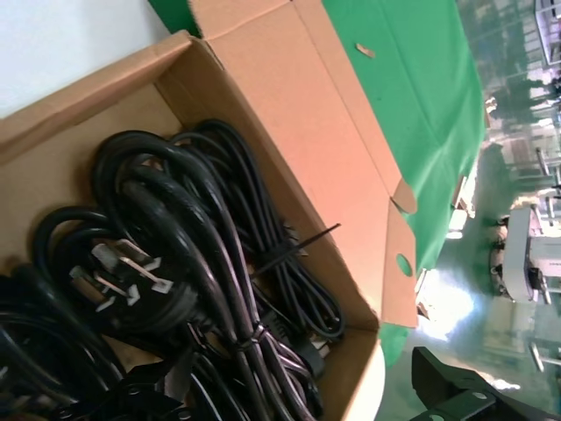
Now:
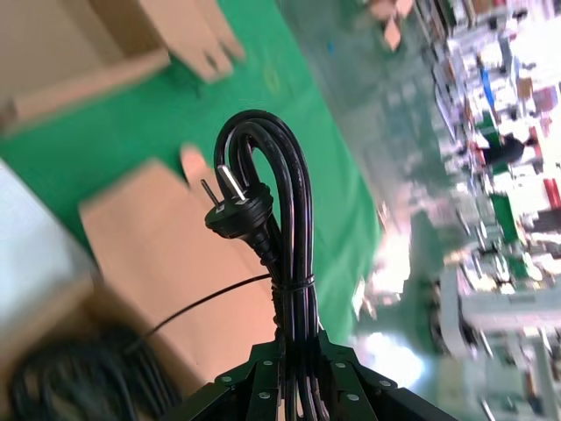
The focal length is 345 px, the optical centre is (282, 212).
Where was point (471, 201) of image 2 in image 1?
[555, 140]
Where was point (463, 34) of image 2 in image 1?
out of view
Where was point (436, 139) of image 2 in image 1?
[525, 62]
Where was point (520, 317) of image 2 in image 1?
out of view
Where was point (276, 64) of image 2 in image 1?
out of view
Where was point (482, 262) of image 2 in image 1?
[556, 208]
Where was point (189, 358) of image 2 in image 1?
[304, 183]
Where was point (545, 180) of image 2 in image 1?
out of view
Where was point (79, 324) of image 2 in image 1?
[166, 123]
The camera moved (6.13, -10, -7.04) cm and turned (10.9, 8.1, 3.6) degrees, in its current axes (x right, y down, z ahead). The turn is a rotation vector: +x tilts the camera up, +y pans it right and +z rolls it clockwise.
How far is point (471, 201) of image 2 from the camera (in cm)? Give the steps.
Same point in image 1: (555, 140)
Lens distortion: small
Corrected for the turn = (555, 140) rotated by (-10.9, -8.1, -3.6) degrees = (476, 197)
Shift in x = 476 − 471 = 5 px, too small to triangulate
Depth by eye ≈ 573.7 cm
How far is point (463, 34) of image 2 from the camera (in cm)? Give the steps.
Same point in image 1: out of view, so can't triangulate
Depth by eye ≈ 578.2 cm
